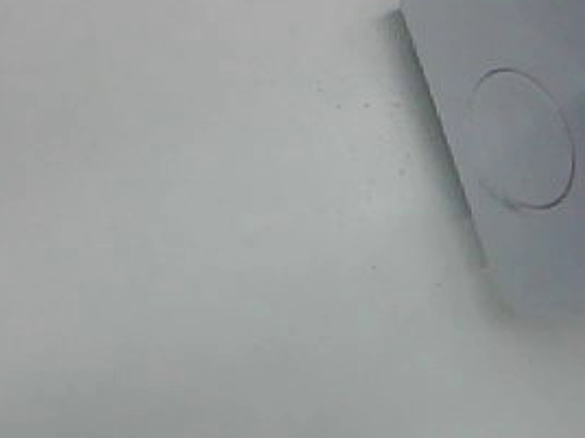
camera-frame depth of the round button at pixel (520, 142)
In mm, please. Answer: 258 millimeters.
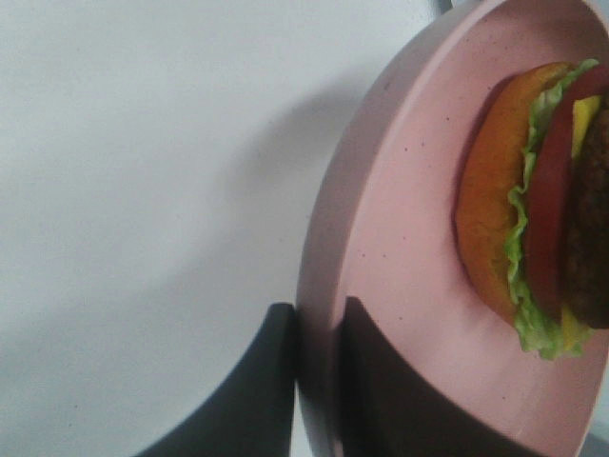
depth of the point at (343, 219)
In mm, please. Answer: 93 millimeters.
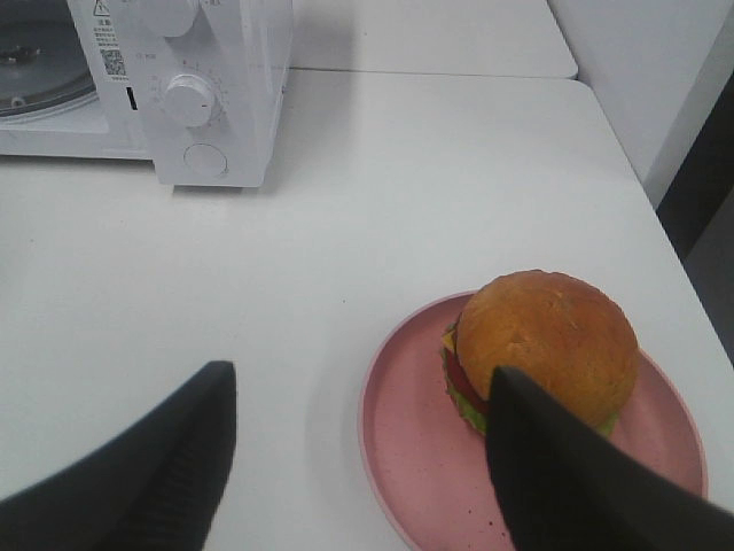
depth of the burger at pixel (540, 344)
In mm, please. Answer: 291 millimeters.
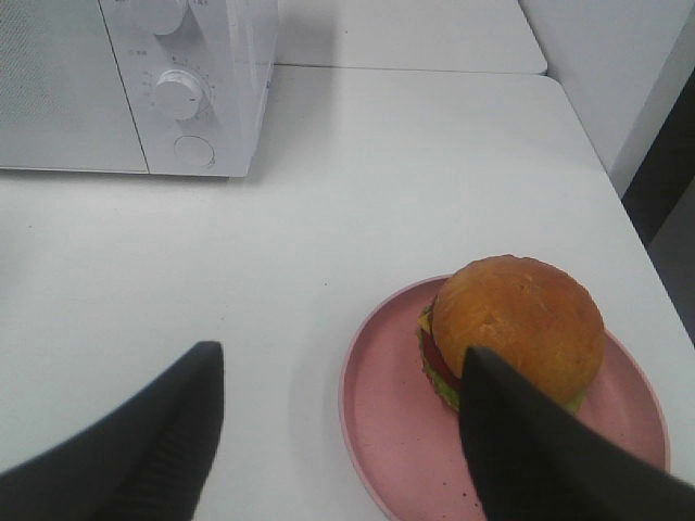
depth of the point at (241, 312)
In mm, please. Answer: 413 millimeters.
